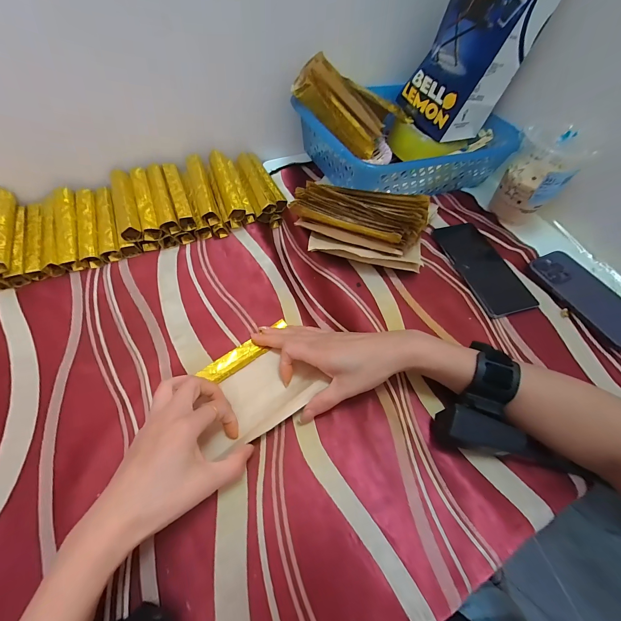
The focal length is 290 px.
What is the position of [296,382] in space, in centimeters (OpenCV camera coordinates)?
(-1.5, 7.8, 31.0)

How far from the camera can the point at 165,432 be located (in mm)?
227

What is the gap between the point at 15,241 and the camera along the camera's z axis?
1.238ft

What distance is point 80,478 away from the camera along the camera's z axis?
0.840ft

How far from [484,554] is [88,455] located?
355 millimetres

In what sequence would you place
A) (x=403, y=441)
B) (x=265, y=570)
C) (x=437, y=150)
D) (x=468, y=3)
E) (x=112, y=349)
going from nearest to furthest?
(x=265, y=570), (x=403, y=441), (x=112, y=349), (x=468, y=3), (x=437, y=150)

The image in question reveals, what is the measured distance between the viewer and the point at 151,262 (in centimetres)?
39.5

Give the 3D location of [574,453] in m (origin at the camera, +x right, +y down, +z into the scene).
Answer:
(0.236, 0.128, 0.257)

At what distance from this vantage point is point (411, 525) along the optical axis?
25.0cm

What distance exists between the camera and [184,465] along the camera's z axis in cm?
21.9

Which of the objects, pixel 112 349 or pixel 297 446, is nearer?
pixel 297 446

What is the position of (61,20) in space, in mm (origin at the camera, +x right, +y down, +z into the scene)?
(-420, -489, 484)

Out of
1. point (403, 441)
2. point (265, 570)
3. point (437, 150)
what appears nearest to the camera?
point (265, 570)

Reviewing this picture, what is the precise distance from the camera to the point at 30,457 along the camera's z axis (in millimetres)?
266

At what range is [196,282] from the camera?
0.381 m

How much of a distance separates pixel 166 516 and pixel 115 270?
31.5cm

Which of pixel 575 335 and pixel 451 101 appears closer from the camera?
pixel 575 335

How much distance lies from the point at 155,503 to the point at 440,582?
0.748 ft

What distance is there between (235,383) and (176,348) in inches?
3.27

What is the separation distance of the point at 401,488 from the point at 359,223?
0.296m

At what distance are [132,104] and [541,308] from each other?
2.676ft

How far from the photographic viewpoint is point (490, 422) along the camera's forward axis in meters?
0.256

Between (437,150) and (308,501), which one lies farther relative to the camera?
(437,150)
